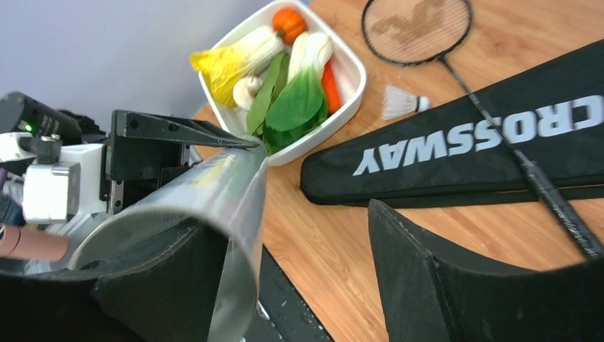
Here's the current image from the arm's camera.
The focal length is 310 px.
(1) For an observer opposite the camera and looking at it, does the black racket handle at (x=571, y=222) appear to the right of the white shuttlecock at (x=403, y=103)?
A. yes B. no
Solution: B
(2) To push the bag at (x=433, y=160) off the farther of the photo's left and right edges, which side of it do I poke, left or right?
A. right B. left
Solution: A
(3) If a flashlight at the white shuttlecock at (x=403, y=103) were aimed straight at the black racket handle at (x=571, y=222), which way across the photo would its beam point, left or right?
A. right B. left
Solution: A
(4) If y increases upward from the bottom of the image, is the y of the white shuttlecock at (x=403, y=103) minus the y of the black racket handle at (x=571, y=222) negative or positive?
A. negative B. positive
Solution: B
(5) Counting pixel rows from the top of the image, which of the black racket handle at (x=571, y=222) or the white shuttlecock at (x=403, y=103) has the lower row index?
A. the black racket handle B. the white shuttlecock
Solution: B
